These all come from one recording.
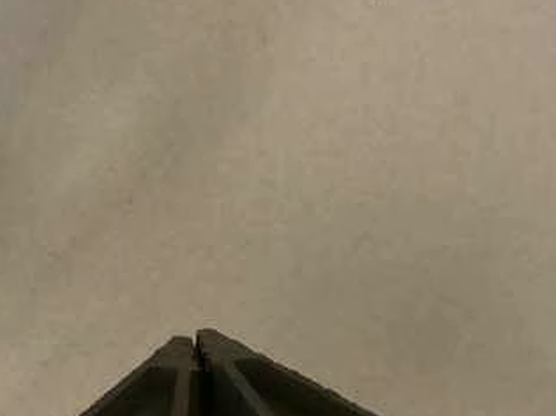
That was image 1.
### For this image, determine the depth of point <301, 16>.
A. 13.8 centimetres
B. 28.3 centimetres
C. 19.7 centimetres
C

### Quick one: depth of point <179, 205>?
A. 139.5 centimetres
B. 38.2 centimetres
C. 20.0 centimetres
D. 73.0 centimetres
C

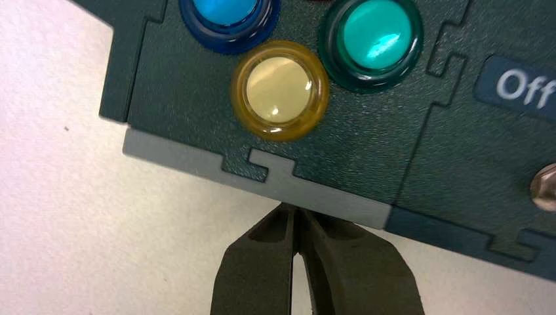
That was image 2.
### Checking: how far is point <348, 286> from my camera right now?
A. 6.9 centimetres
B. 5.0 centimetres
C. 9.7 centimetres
A

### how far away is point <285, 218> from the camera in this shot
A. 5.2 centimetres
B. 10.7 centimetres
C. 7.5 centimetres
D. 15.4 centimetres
B

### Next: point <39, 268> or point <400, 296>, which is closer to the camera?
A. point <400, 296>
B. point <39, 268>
A

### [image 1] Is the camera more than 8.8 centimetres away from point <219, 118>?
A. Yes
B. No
A

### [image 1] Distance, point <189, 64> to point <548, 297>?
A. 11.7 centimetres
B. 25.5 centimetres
A

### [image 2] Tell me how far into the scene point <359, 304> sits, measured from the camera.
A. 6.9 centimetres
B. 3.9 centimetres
A

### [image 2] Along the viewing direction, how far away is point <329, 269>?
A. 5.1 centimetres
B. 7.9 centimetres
B

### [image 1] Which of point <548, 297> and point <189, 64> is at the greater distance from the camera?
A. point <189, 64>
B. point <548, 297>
B

